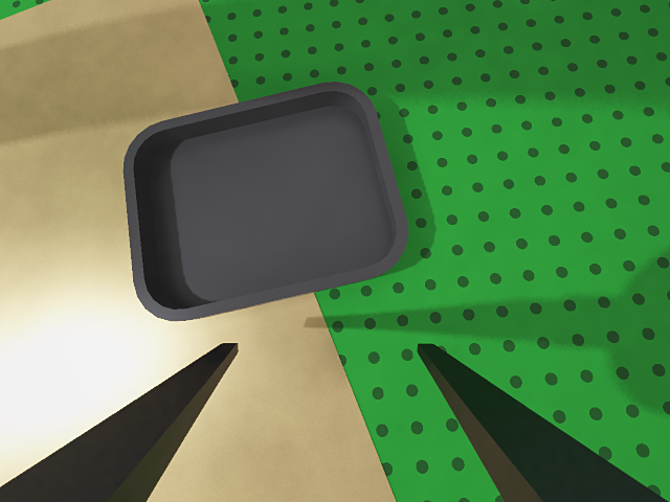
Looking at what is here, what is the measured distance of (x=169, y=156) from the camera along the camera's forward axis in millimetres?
167

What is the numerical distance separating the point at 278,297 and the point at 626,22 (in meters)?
0.279

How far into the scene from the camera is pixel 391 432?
138 mm

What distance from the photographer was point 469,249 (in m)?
0.152

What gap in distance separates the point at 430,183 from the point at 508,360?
107 millimetres

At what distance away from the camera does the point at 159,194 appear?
6.42 inches

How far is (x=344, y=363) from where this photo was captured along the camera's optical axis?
0.145 m

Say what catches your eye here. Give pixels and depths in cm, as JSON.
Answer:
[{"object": "tray", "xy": [261, 202], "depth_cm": 15.9}]

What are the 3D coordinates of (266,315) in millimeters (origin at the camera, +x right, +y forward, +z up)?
(-39, 151, -37)

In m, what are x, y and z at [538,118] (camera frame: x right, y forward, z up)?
(0.125, 0.163, 0.082)

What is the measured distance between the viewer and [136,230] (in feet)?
0.481

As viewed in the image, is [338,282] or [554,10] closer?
[338,282]

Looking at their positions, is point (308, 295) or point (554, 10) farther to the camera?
point (554, 10)

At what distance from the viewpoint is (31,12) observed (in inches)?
7.70

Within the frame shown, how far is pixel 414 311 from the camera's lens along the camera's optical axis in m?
0.147

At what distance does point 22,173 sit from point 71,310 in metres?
0.101

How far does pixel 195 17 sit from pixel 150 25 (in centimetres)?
3.3
